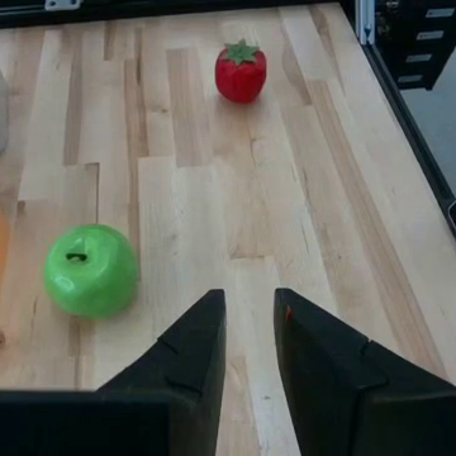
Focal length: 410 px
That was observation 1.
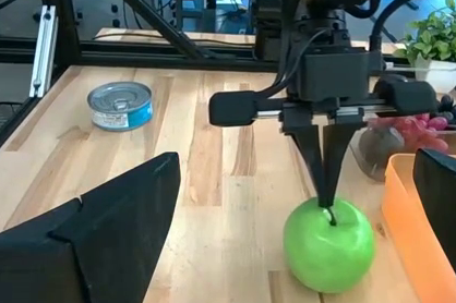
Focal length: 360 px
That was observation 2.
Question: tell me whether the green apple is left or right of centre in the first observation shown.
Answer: left

